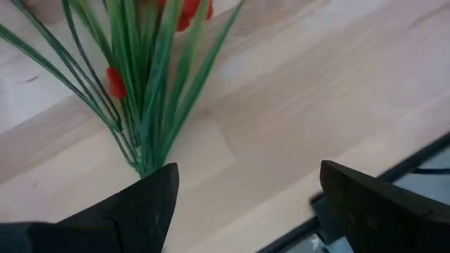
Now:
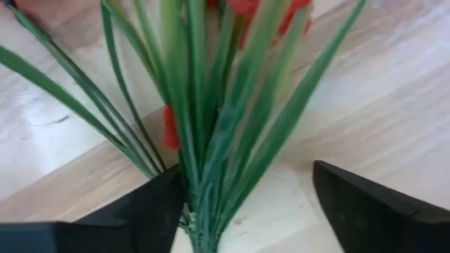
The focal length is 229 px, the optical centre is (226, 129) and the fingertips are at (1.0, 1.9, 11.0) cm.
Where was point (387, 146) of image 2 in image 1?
[279, 103]
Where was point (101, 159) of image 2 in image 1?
[65, 113]
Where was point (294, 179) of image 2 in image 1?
[215, 126]
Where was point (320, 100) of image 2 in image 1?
[231, 70]
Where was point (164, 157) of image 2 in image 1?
[117, 108]
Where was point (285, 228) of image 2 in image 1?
[213, 164]
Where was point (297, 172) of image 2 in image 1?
[217, 121]
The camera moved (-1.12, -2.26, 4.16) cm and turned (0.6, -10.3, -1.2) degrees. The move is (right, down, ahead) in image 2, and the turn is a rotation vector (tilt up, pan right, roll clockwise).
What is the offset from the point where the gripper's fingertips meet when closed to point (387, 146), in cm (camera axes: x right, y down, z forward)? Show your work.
Match in image 1: (279, 103)
Lens distortion: small
With the camera's turn undone = (279, 103) rotated by (-0.6, 10.3, 1.2) degrees = (325, 106)
Disparity in x = 325 - 387 = -62 px
Pixels from centre = 325 - 226 = 99 px
Depth = (focal length * move right - pixels from centre * move ahead) / disparity = (229 * (-1.12) - 99 * 4.16) / (-62) = (-256.48 - 411.84) / (-62) = -668.32 / (-62) = 10.8 cm
Right of the camera = (x - centre x) * depth / focal length = (387 - 226) * 10.8 / 229 = 7.6 cm
Down from the camera = (y - centre y) * depth / focal length = (146 - 129) * 10.8 / 229 = 0.8 cm
Offset = (right, down, depth) - fingertips = (7.6, 0.8, 10.8) - (1.0, 1.9, 11.0) = (6.6, -1.1, -0.2) cm
Would the fingertips close on that exact spot? no
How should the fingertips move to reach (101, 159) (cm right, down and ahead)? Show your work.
Match in image 1: (65, 113)
Lens distortion: small
With the camera's turn undone = (65, 113) rotated by (-0.6, 10.3, 1.2) degrees = (121, 114)
Disparity in y = 114 - 159 = -45 px
Pixels from centre = 114 - 129 = -15 px
Depth = (focal length * move down - pixels from centre * move ahead) / disparity = (229 * (-2.26) - (-15) * 4.16) / (-45) = (-517.54 - (-62.4)) / (-45) = -455.14 / (-45) = 10.1 cm
Right of the camera = (x - centre x) * depth / focal length = (101 - 226) * 10.1 / 229 = -5.5 cm
Down from the camera = (y - centre y) * depth / focal length = (159 - 129) * 10.1 / 229 = 1.3 cm
Offset = (right, down, depth) - fingertips = (-5.5, 1.3, 10.1) - (1.0, 1.9, 11.0) = (-6.5, -0.6, -0.9) cm
Would the fingertips close on that exact spot? no
